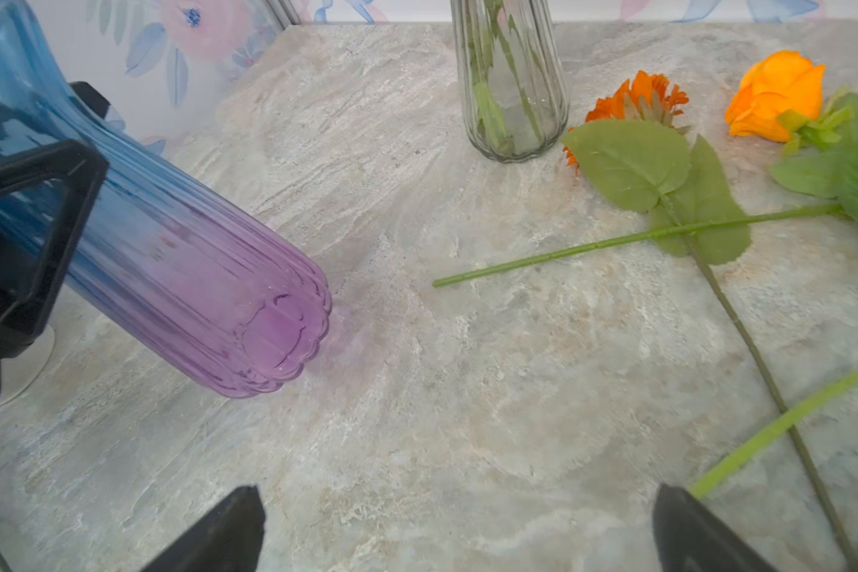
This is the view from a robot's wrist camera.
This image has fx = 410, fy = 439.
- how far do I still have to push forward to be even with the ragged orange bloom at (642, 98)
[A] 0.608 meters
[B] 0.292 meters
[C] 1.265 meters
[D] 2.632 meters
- B
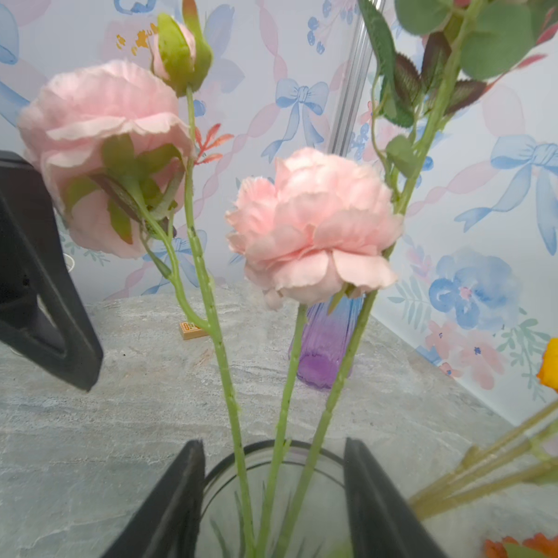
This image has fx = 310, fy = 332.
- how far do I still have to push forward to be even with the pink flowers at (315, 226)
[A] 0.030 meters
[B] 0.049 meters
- B
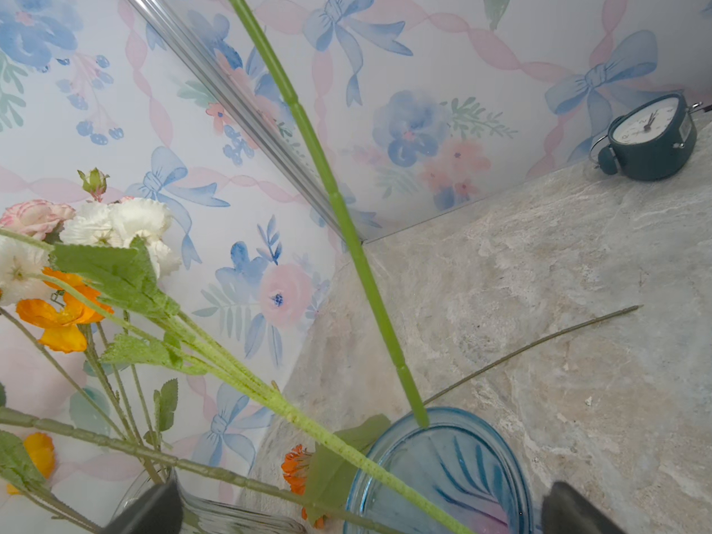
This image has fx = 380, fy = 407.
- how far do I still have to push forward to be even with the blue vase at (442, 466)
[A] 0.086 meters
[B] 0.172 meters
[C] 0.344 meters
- A
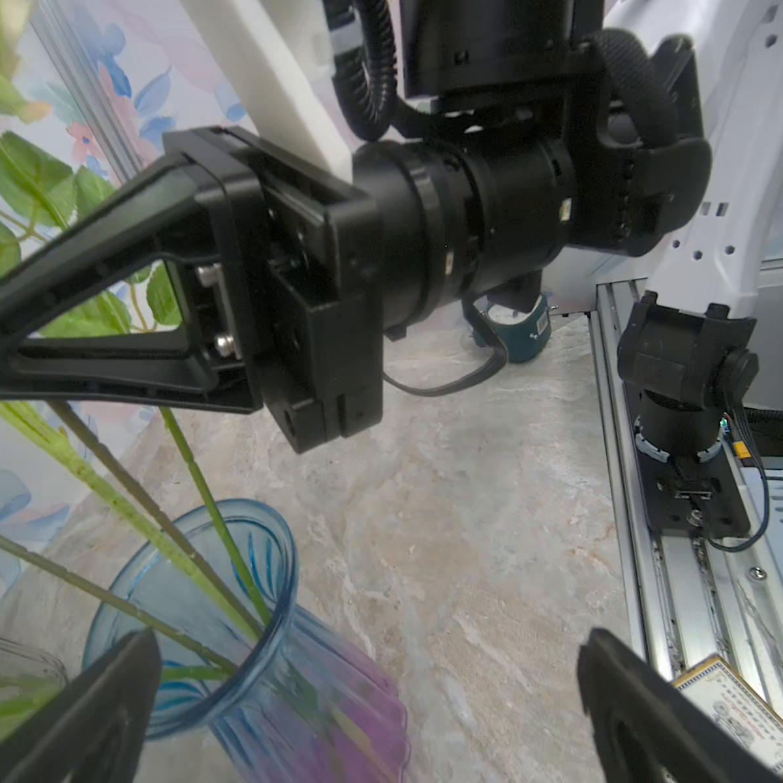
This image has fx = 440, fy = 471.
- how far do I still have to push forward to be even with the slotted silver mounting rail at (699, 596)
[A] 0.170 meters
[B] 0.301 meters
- A
